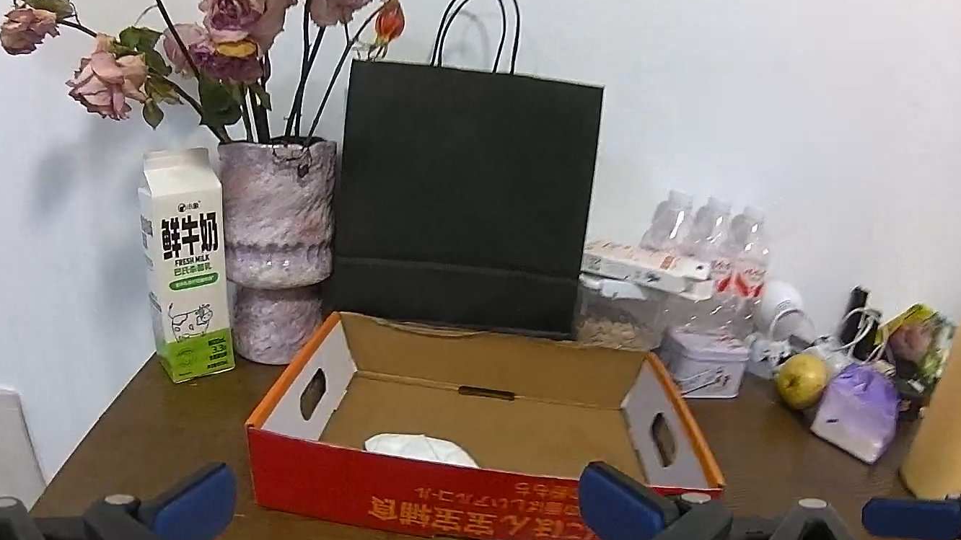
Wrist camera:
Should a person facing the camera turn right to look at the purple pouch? no
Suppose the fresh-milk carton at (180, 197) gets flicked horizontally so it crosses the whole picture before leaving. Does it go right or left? right
